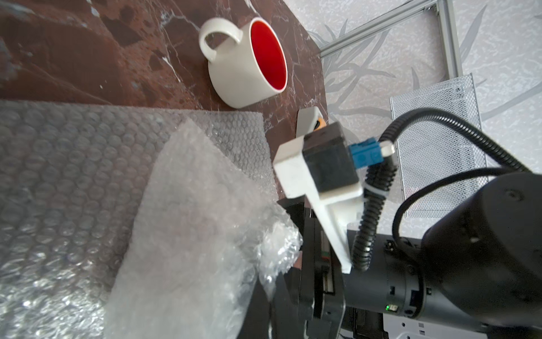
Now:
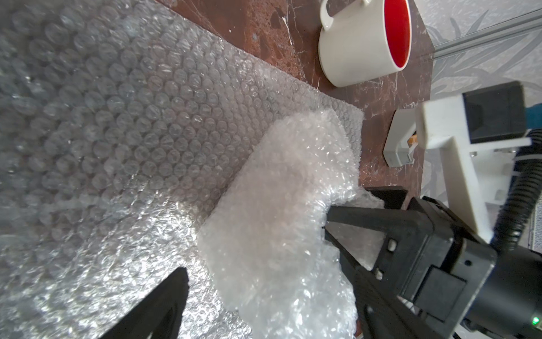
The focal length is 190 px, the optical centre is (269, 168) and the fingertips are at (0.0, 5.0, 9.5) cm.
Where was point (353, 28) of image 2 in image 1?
[233, 62]
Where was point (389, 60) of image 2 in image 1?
[269, 87]
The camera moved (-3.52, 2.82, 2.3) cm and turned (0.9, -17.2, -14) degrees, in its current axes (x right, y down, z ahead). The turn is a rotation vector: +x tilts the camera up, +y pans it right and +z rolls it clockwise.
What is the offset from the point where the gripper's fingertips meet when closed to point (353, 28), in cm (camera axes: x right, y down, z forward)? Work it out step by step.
Same point in image 1: (233, 62)
Lens distortion: small
Corrected for the turn = (233, 62) rotated by (-0.9, 17.2, 14) degrees = (316, 66)
Parallax in y = 66 - 28 = 38 px
Pixels from centre = 66 - 168 = -102 px
Depth = (focal length * move down - pixels from centre * move ahead) / parallax = (190 * 2.82 - (-102) * 2.3) / 38 = (535.8 - (-234.6)) / 38 = 770.4 / 38 = 20.3 cm
Right of the camera ≈ 9.0 cm
Down from the camera ≈ -14.1 cm
Offset = (right, down, depth) - fingertips = (9.0, -14.1, 20.3) - (0.0, 5.0, 9.5) = (9.0, -19.1, 10.8) cm
Between the fingers? no
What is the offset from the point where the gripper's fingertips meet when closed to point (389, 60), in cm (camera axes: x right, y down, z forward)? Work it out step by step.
Same point in image 1: (269, 87)
Lens distortion: small
Corrected for the turn = (269, 87) rotated by (-0.9, 17.2, 14) degrees = (348, 95)
Parallax in x = 348 - 389 = -41 px
Pixels from centre = 348 - 269 = 79 px
Depth = (focal length * move right - pixels from centre * move ahead) / parallax = (190 * (-3.52) - 79 * 2.3) / (-41) = (-668.8 - 181.7) / (-41) = -850.5 / (-41) = 20.7 cm
Right of the camera ≈ 13.1 cm
Down from the camera ≈ -10.9 cm
Offset = (right, down, depth) - fingertips = (13.1, -10.9, 20.7) - (0.0, 5.0, 9.5) = (13.1, -15.9, 11.2) cm
Between the fingers? no
